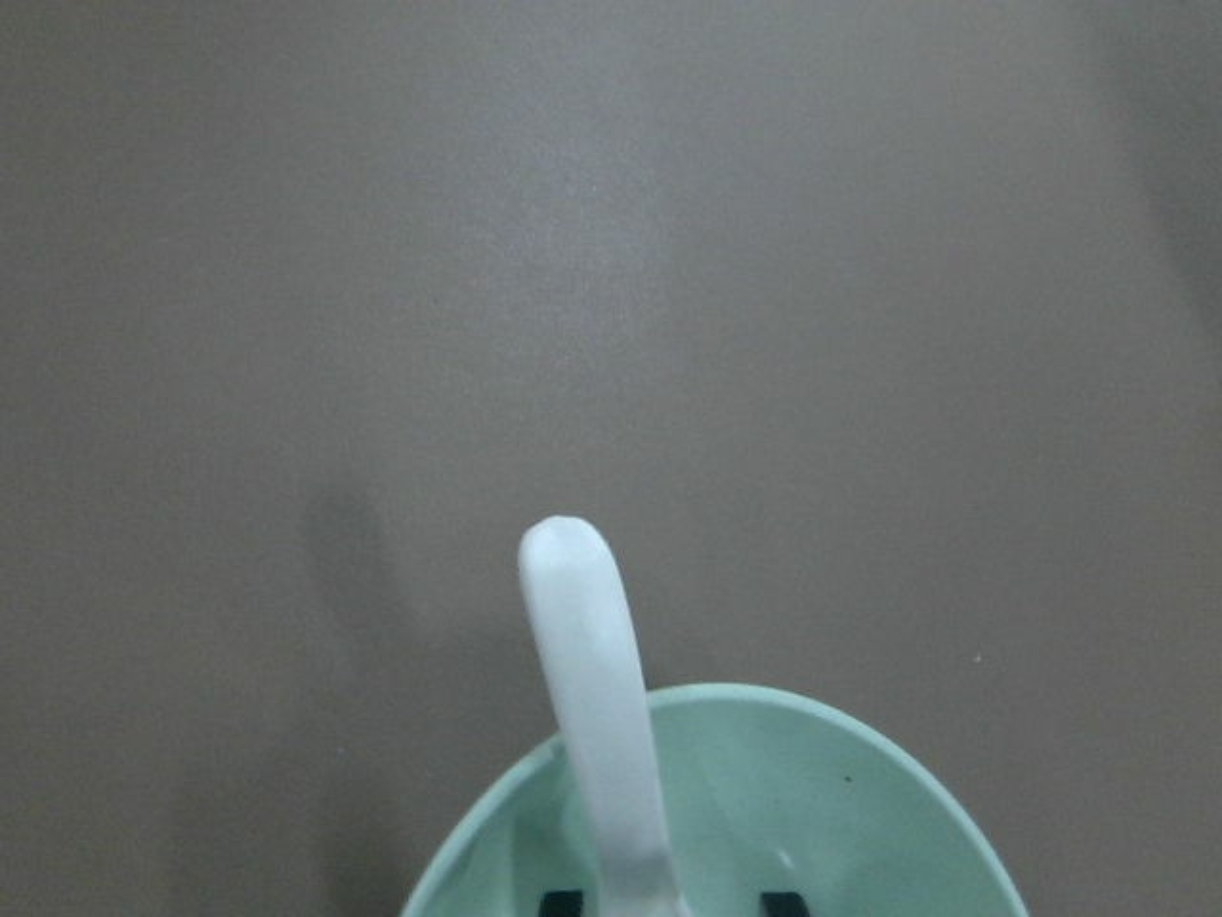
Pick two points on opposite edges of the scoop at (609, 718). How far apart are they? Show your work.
Actual span ≈ 1.7 cm
Endpoints: (561, 730), (647, 710)
Span in pixels = √((647 - 561)² + (730 - 710)²) = 88 px
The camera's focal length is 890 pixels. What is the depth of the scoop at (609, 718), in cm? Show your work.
Distance from the camera = focal length · actual span / span in pixels = 890 · 1.7 / 88 = 17.2 cm
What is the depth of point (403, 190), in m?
0.26
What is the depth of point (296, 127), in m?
0.25
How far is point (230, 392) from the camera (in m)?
0.22
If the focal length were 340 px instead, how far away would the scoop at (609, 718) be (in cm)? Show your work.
Distance from the camera = focal length · actual span / span in pixels = 340 · 1.7 / 88 = 6.6 cm
